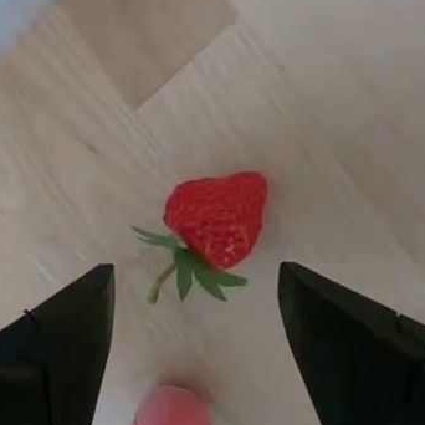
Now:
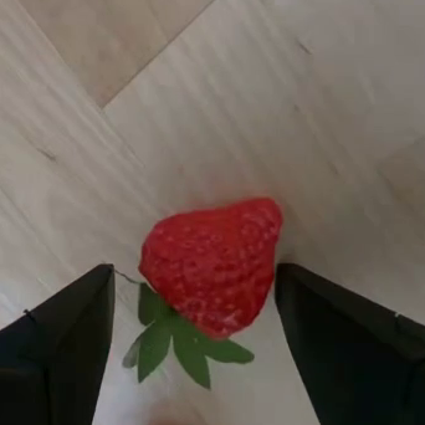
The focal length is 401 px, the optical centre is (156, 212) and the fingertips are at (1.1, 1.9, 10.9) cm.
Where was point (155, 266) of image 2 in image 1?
[175, 213]
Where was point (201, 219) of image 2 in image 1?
[208, 182]
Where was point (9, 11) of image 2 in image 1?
[70, 41]
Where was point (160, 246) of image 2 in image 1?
[178, 200]
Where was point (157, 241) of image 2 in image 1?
[176, 197]
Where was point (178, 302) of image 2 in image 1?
[192, 236]
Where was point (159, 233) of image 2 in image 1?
[178, 191]
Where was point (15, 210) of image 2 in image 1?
[59, 192]
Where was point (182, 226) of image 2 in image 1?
[192, 188]
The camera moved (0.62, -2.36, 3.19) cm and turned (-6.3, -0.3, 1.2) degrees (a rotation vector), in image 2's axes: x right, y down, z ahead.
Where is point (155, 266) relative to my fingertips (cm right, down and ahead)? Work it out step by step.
In image 1: (175, 213)
Lens distortion: small
With the camera's turn undone = (175, 213) rotated by (6.3, 0.3, -1.2) degrees = (177, 168)
Shift in y = 168 − 266 = -98 px
Pixels from centre = 168 − 212 = -44 px
Depth = (focal length × move down − pixels from centre × move ahead) ÷ shift = (401 × (-2.36) − (-44) × 3.19) ÷ (-98) = (-946.36 − (-140.36)) ÷ (-98) = -806 ÷ (-98) = 8.2 cm
Right of the camera = (x − centre x) × depth ÷ focal length = (155 − 156) × 8.2 ÷ 401 = 0.0 cm
Down from the camera = (y − centre y) × depth ÷ focal length = (266 − 212) × 8.2 ÷ 401 = 1.1 cm
From the fingertips = (right, down, depth) − fingertips = (0.0, 1.1, 8.2) − (1.1, 1.9, 10.9) = (-1.1, -0.8, -2.7) cm
Between the fingers? maybe
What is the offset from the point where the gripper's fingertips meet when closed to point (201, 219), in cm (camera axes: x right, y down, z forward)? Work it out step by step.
In image 1: (208, 182)
Lens distortion: small
With the camera's turn undone = (208, 182) rotated by (6.3, 0.3, -1.2) degrees = (210, 136)
Shift in y = 136 − 219 = -83 px
Pixels from centre = 136 − 212 = -76 px
Depth = (focal length × move down − pixels from centre × move ahead) ÷ shift = (401 × (-2.36) − (-76) × 3.19) ÷ (-83) = (-946.36 − (-242.44)) ÷ (-83) = -703.92 ÷ (-83) = 8.5 cm
Right of the camera = (x − centre x) × depth ÷ focal length = (201 − 156) × 8.5 ÷ 401 = 1.0 cm
Down from the camera = (y − centre y) × depth ÷ focal length = (219 − 212) × 8.5 ÷ 401 = 0.1 cm
From the fingertips = (right, down, depth) − fingertips = (1.0, 0.1, 8.5) − (1.1, 1.9, 10.9) = (-0.1, -1.8, -2.4) cm
Between the fingers? no
